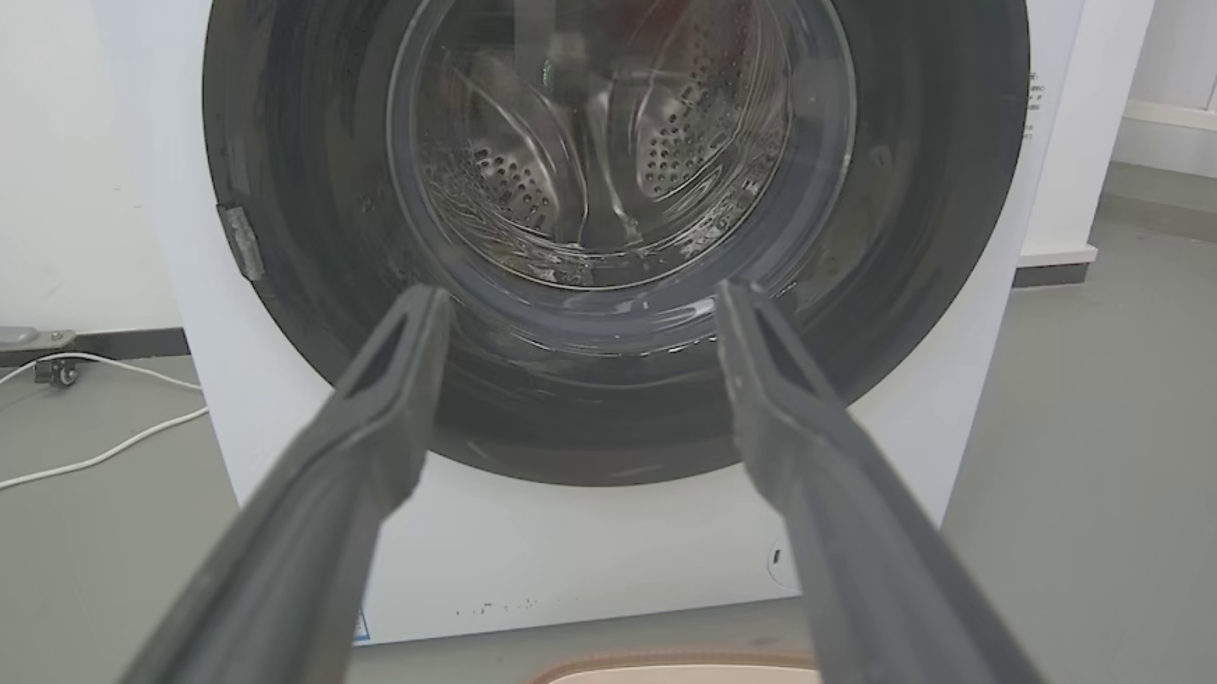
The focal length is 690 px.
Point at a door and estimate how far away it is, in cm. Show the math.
Location: (292, 140)
Edges: (205, 132), (1020, 132)
Apparent size = 1020 − 205 = 815 px
True size ≈ 48.8 cm
Depth = focal length × true size / apparent size = 690 × 48.8 / 815 = 41.3 cm
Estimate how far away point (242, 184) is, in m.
0.400
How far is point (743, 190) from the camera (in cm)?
52.8
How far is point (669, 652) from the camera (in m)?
0.483
